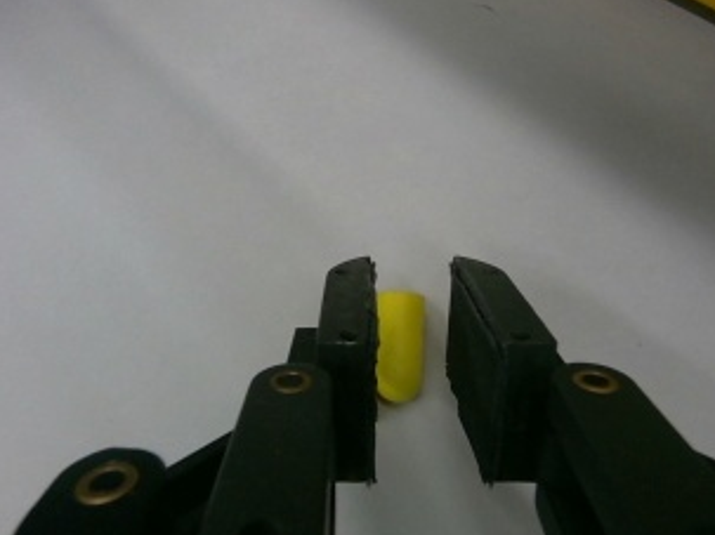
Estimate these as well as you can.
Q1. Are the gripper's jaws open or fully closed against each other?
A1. Open

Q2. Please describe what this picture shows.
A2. The picture shows a black two-jaw gripper positioned around a small yellow cylindrical object on a plain, light-coloured surface.

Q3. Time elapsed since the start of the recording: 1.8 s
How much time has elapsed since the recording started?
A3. The elapsed time since the start of the recording is 1.8 s.

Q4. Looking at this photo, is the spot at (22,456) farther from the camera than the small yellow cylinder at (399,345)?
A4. yes

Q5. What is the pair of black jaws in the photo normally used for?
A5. Gripping and holding objects

